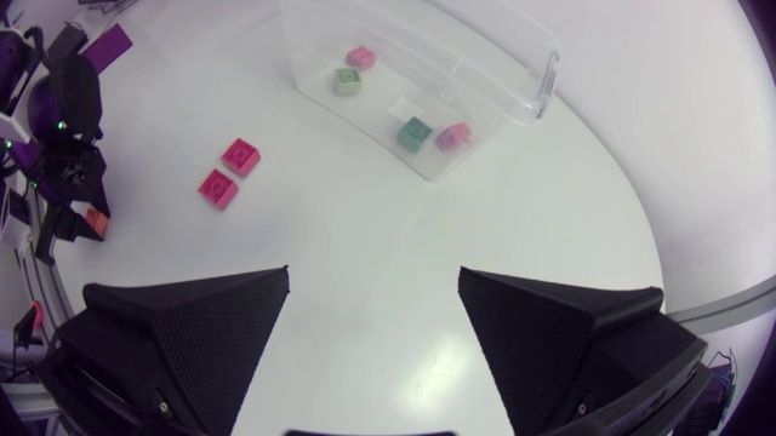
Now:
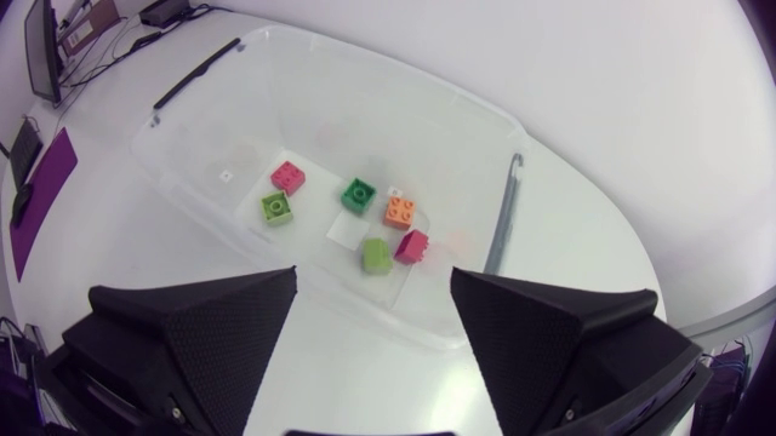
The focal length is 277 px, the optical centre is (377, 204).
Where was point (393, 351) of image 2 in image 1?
[436, 217]
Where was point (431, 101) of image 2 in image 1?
[493, 12]
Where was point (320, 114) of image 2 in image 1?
[400, 15]
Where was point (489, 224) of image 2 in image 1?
[534, 89]
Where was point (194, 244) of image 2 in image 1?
[257, 100]
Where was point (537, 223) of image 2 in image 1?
[559, 156]
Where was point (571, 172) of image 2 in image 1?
[589, 133]
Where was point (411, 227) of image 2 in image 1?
[458, 122]
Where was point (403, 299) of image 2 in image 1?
[448, 174]
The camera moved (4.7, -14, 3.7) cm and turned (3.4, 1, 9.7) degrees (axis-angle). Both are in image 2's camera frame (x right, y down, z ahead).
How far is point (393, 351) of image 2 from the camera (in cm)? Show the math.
Match in image 1: (436, 217)
Lens distortion: too large to triangulate
Depth: about 27.2 cm
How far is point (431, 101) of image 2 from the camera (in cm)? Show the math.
Match in image 1: (493, 12)
Lens distortion: too large to triangulate
Depth: about 22.2 cm
